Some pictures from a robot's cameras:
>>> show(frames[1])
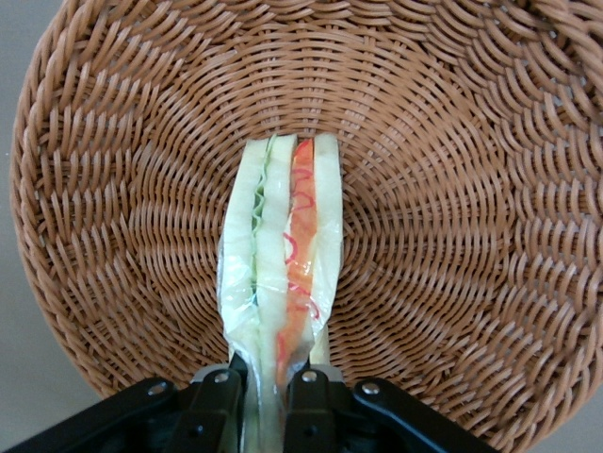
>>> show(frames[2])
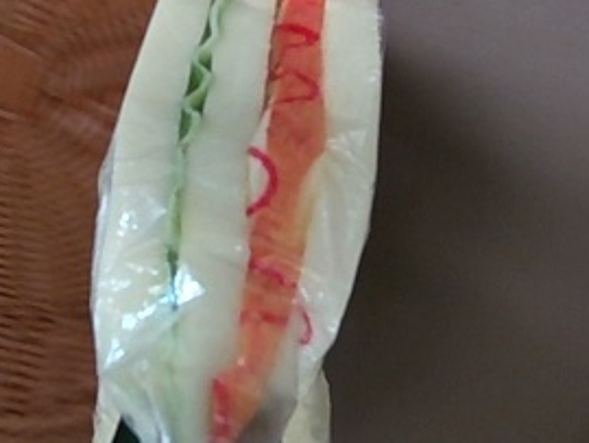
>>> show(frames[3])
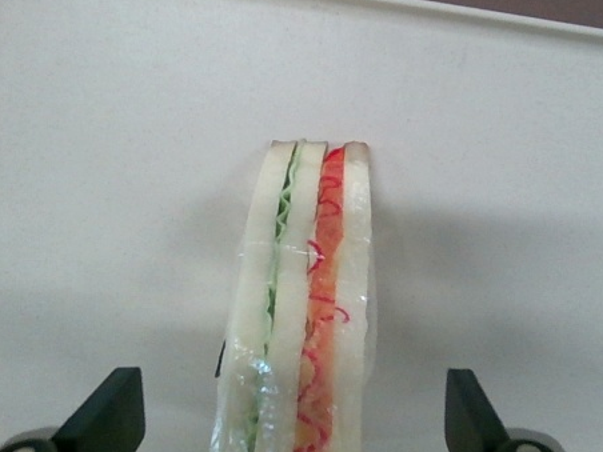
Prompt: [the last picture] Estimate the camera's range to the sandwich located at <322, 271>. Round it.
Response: 8 inches.

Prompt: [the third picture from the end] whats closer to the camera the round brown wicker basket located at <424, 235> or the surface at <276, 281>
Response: The surface at <276, 281>.

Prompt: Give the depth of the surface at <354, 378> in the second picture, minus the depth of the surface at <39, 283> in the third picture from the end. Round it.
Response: 7 inches.

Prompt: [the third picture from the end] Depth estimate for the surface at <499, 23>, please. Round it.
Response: 6 inches.

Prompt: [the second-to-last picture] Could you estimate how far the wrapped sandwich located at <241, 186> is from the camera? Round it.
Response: 6 inches.

